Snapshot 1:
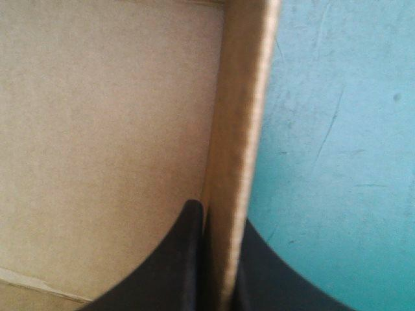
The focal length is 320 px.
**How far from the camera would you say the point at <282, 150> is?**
0.200 m.

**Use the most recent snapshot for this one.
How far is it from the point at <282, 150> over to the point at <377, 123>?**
0.058 m.

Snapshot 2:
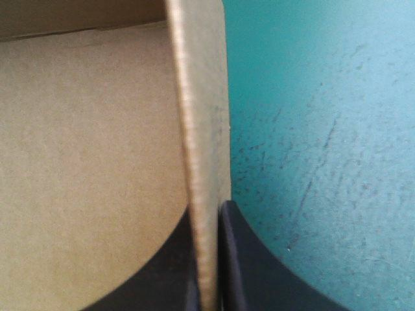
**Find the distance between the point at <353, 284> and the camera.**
0.214 m.

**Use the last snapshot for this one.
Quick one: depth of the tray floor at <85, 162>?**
0.190 m.

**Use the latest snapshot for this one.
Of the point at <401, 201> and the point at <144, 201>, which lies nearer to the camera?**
The point at <144, 201>.

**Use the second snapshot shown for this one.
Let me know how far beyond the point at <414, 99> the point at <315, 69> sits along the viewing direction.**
0.043 m.

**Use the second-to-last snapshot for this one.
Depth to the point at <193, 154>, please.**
0.190 m.

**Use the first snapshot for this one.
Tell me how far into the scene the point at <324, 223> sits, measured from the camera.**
0.201 m.

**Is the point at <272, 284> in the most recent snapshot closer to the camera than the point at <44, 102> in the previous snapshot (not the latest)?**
Yes.

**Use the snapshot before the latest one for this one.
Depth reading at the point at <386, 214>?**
0.199 m.

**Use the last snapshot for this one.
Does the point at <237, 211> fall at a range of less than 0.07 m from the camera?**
No.

